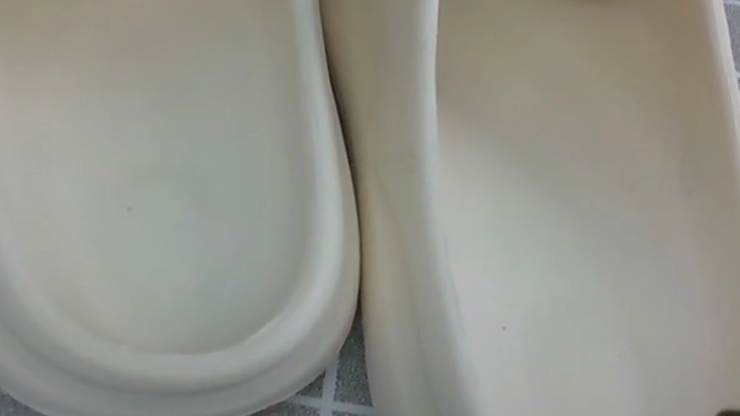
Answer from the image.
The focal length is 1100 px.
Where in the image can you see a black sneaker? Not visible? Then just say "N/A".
N/A
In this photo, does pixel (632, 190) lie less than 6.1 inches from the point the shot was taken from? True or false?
false
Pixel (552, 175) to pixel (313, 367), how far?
3.5 inches
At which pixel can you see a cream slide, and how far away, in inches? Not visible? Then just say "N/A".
(576, 212), 10.9 inches
